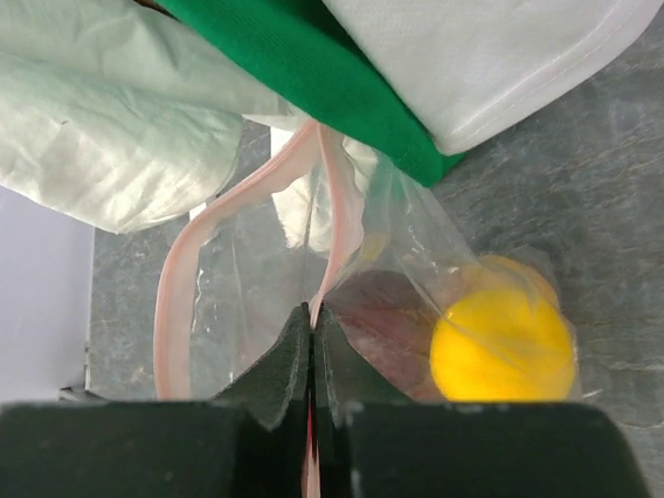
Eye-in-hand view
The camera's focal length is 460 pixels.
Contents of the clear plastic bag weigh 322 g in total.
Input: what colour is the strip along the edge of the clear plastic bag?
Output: Pale pink
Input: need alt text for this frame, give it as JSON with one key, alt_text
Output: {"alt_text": "Dark gripper jaws at the edge of a clear plastic bag with round items inside, beside green and white fabric"}
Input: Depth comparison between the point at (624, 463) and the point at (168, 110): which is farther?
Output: The point at (168, 110).
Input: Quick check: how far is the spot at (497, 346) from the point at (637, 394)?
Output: Approx. 15.1 cm.
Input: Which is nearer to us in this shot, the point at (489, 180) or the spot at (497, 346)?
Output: The spot at (497, 346).
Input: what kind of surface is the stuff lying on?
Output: A grey, streaked surface
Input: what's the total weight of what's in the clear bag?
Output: The contents of the clear bag weigh 322 g in total.
